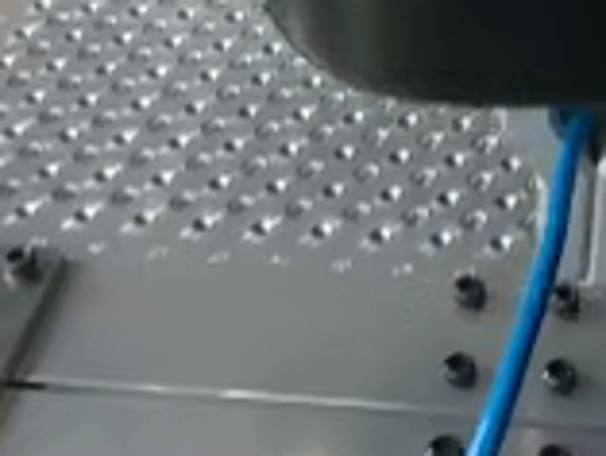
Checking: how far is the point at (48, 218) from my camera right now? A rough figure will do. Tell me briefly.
412 mm.
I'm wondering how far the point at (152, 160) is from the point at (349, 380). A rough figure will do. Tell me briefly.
Close to 127 mm.
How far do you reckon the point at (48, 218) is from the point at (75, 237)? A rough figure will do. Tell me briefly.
About 15 mm.
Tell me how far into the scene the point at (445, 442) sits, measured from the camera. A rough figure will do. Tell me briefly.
That's 323 mm.
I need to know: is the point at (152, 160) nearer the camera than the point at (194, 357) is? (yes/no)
no
